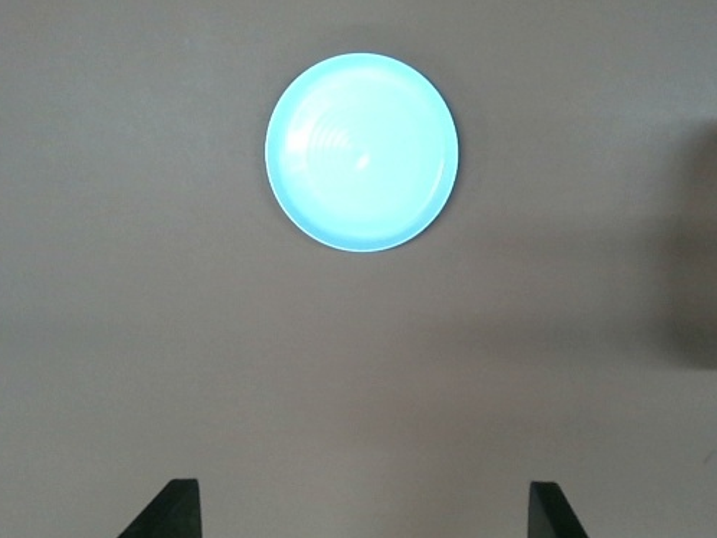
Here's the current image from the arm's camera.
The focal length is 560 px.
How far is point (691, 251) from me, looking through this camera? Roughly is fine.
about 0.55 m
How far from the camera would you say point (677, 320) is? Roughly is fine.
about 0.56 m
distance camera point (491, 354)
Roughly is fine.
about 0.58 m
